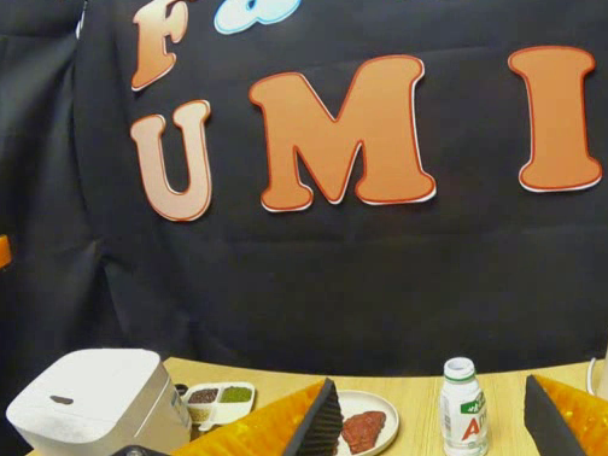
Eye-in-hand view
lens-to-point (520, 139) distance - 0.586 meters
point (217, 253) z distance from camera - 0.913 meters
lens-to-point (337, 114) distance - 0.717 meters
